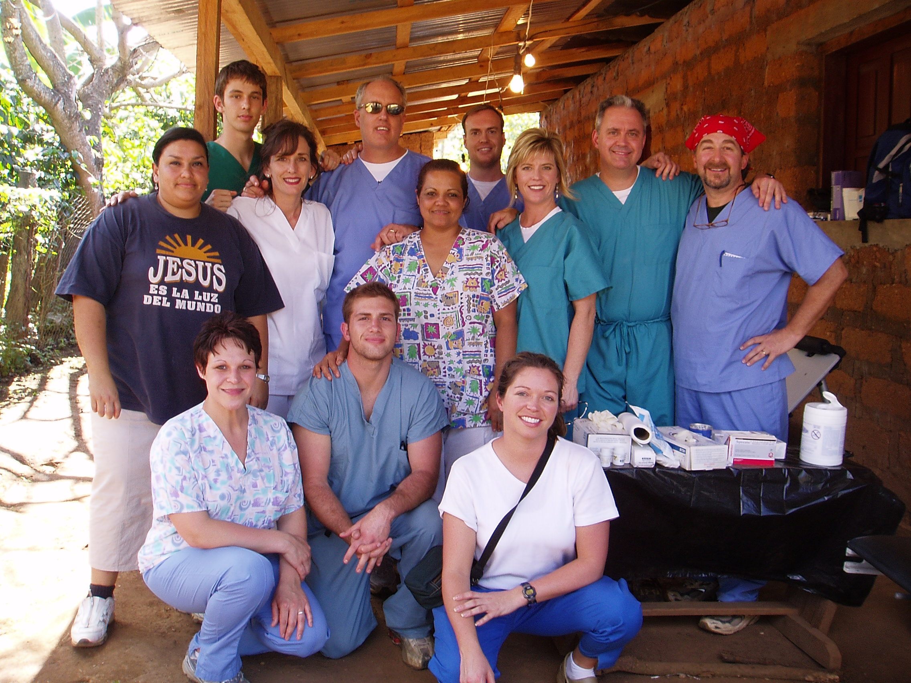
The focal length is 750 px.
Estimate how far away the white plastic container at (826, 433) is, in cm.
244.9
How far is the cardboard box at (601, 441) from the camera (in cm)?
243.9
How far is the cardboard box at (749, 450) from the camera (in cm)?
244.9
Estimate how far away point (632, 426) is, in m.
2.469
